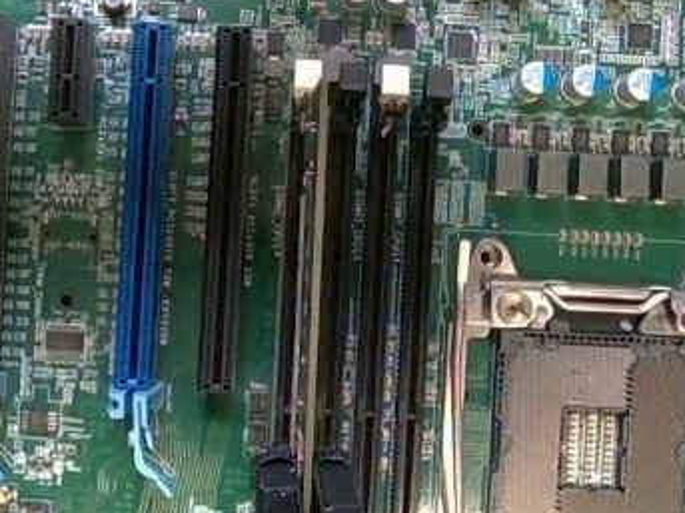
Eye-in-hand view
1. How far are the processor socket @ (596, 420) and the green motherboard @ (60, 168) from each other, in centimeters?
15.0 centimeters.
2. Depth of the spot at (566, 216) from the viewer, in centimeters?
20.9 centimeters.
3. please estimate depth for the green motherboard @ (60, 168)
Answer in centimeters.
19.4 centimeters.
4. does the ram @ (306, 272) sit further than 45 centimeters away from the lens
No.
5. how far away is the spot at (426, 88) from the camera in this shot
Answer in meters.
0.187 meters.
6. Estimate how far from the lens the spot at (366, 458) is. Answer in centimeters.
19.9 centimeters.
